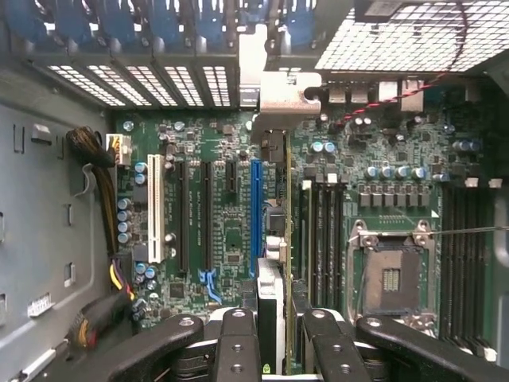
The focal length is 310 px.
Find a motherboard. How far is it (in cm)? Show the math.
Location: (387, 178)
Opposite edges: (119, 222), (491, 213)
Size in pixels = sqrt((491 - 119)^2 + (222 - 213)^2) = 372 px
Actual size ≈ 31.7 cm
Distance = focal length * actual size / size in pixels = 310 * 31.7 / 372 = 26.4 cm
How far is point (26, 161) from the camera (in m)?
0.162
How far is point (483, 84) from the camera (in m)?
0.240
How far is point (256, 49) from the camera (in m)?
0.152
